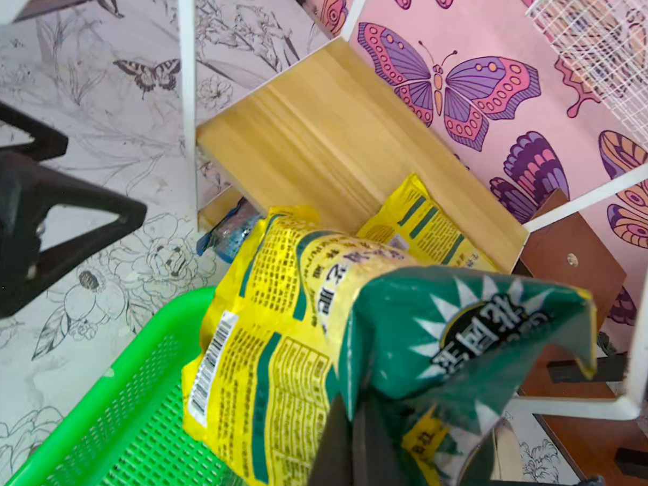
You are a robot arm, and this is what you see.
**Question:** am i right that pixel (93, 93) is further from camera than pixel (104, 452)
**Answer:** Yep

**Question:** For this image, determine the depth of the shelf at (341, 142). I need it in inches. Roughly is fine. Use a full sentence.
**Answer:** The camera depth at the shelf at (341, 142) is 13 inches.

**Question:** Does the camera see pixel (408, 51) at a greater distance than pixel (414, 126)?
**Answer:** Yep

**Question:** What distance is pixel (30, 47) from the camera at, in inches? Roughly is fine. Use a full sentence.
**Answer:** The estimated depth of pixel (30, 47) from the camera is 19 inches.

